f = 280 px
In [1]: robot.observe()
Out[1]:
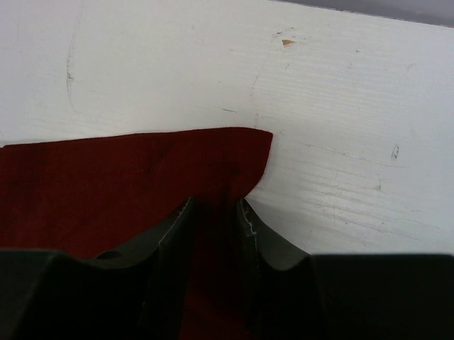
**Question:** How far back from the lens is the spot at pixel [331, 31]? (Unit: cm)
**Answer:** I'd say 14.5 cm.

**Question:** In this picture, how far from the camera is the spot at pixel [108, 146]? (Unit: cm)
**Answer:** 16.3 cm or so.

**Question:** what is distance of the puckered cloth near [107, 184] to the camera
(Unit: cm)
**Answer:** The camera is 16.2 cm from the puckered cloth near [107, 184].

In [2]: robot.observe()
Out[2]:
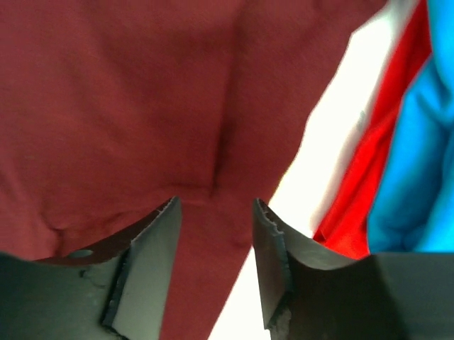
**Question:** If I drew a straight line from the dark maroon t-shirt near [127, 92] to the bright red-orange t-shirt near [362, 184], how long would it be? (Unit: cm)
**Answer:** Roughly 15.6 cm.

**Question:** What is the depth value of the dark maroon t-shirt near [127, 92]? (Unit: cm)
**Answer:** The dark maroon t-shirt near [127, 92] sits about 17.2 cm away.

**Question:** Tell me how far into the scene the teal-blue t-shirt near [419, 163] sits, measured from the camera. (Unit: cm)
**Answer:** Maybe 14.7 cm.

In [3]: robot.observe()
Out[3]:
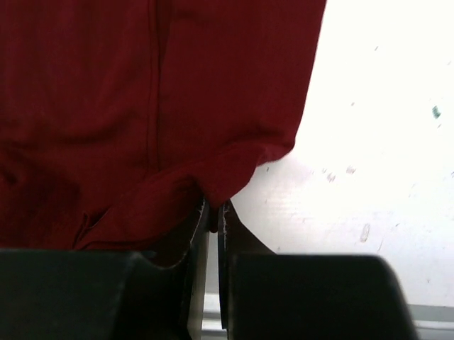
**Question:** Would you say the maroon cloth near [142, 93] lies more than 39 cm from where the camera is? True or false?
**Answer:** false

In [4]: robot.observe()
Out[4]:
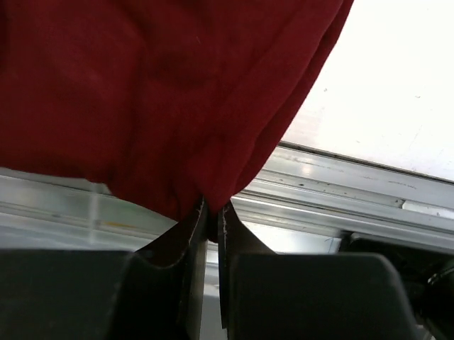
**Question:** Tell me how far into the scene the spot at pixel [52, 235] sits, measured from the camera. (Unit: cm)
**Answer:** It's roughly 20.7 cm from the lens.

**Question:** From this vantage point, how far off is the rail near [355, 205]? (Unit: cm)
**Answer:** 21.1 cm, roughly.

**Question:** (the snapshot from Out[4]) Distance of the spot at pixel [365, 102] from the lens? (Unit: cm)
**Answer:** That's 19.1 cm.

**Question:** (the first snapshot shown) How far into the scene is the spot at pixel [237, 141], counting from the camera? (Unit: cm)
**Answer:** I'd estimate 15.0 cm.

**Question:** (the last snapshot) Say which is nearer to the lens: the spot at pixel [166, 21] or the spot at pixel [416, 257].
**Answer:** The closer one is the spot at pixel [166, 21].

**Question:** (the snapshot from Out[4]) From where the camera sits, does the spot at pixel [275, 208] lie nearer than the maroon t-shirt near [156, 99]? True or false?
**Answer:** false

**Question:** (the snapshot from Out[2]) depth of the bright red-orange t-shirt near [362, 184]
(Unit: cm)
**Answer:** 17.1 cm.

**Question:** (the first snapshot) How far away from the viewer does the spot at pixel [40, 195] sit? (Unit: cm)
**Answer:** Somewhere near 16.8 cm.

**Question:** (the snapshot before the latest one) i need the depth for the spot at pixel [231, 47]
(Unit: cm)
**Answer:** I'd estimate 18.6 cm.

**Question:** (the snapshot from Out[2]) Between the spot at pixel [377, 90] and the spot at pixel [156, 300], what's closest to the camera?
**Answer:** The spot at pixel [156, 300] is nearer the lens.

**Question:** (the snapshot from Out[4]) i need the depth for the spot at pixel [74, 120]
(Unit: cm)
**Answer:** Close to 16.4 cm.

